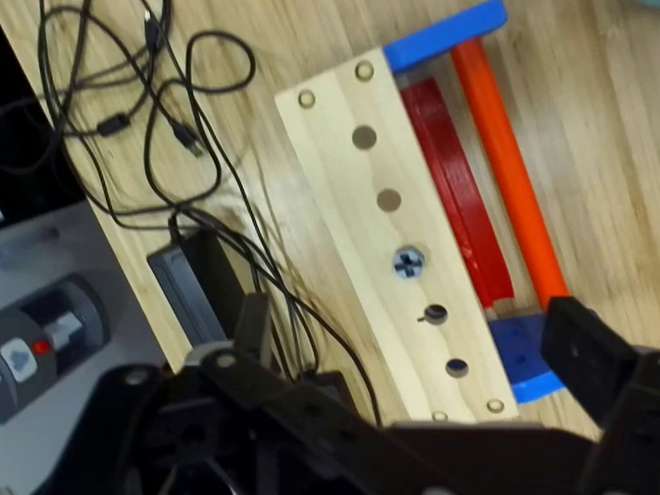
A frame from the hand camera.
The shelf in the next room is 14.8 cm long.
[request] depth from camera for the spot at (585, 211)
(in inches)
[reply] 16
[request] Measured from the camera, is the spot at (86, 361) farther than the toy bench @ (368, 234)?
[reply] Yes
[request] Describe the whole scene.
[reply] A toy bench with a pale wooden board full of round holes lies on a wooden tabletop, with blue ends and red and orange pieces along one side. To the left are tangled black cables and a black box, next to a grey device with a red button. Black gripper parts show along the bottom edge.
[request] Is the spot at (248, 248) at a shallower depth than the spot at (521, 337)?
[reply] No
[request] How far does the camera sit from the spot at (31, 328)? (in inches)
[reply] 24
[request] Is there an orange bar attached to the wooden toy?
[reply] Yes, there is.
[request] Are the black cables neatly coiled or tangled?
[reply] Loosely tangled
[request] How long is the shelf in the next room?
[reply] 14.8 cm
